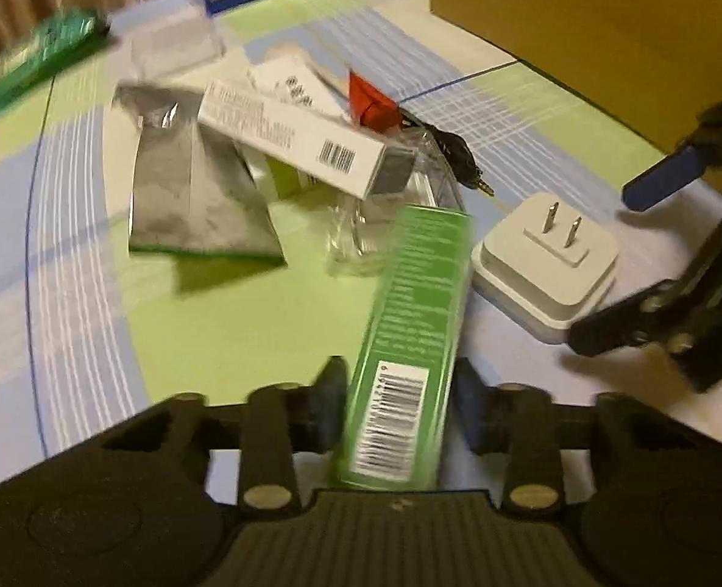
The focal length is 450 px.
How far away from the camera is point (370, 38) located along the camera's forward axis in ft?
1.210

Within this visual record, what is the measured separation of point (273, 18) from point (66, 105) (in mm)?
234

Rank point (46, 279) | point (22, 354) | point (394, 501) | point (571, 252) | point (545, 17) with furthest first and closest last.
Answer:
point (545, 17)
point (46, 279)
point (22, 354)
point (571, 252)
point (394, 501)

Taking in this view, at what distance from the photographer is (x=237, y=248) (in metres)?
0.223

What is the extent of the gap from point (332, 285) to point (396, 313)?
89 mm

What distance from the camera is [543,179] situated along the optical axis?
10.26 inches

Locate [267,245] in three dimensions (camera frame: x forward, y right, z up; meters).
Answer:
(0.235, -0.049, 0.025)

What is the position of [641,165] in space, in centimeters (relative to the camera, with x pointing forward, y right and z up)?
(26.5, 19.5, 8.7)

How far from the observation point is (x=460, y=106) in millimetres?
307

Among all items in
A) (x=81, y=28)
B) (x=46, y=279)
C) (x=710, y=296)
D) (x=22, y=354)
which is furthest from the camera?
(x=81, y=28)

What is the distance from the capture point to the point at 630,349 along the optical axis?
0.194 metres

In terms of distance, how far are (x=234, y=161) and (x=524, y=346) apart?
185mm

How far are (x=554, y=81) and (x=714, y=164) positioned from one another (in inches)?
7.72

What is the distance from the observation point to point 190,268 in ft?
0.786

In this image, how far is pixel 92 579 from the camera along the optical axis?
0.041 m

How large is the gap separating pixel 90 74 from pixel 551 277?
1.571 ft

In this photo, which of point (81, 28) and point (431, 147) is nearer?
point (431, 147)

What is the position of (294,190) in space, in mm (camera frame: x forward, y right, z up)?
(263, -40, 60)

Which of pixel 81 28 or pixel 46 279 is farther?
pixel 81 28

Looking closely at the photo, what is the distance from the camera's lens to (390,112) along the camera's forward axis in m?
0.241

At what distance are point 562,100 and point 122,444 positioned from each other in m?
0.357

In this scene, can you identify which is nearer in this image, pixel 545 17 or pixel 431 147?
pixel 431 147

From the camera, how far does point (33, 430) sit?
0.189 metres
